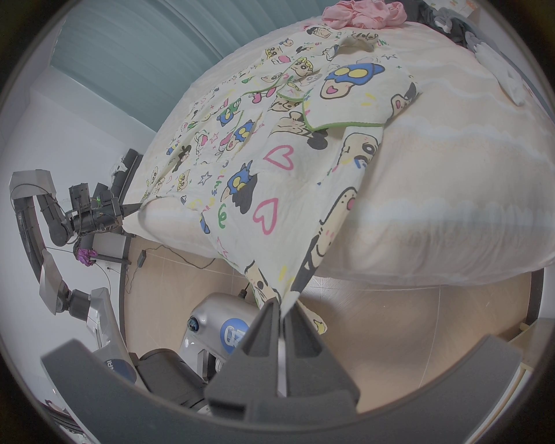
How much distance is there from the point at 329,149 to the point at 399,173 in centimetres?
5.4

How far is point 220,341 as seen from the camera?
0.30 metres

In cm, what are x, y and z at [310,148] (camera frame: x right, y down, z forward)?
(2.4, -5.4, 10.1)

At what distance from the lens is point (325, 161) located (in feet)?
0.33

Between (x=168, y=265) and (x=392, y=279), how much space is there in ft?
4.28

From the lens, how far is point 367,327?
379 millimetres

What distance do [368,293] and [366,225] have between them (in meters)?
0.46

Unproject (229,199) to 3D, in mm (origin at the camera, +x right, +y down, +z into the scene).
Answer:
(-42, -19, 126)

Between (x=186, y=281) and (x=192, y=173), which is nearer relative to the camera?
(x=192, y=173)

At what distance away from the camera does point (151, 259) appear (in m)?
1.14

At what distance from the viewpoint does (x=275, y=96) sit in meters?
0.17

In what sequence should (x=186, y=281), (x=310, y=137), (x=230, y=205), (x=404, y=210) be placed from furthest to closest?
(x=186, y=281)
(x=230, y=205)
(x=310, y=137)
(x=404, y=210)

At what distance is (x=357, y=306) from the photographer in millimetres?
419

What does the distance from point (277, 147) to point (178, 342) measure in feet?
4.25

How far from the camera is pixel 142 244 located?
1.36 metres

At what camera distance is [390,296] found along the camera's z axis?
15.04 inches

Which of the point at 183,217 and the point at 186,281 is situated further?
the point at 186,281

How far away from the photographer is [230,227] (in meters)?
0.12

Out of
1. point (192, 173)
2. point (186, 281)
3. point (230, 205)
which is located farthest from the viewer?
point (186, 281)

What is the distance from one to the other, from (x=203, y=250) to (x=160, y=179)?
0.22 metres

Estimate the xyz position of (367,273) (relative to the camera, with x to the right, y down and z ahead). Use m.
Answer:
(0.084, 0.048, 0.121)

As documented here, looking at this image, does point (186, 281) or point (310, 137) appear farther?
point (186, 281)
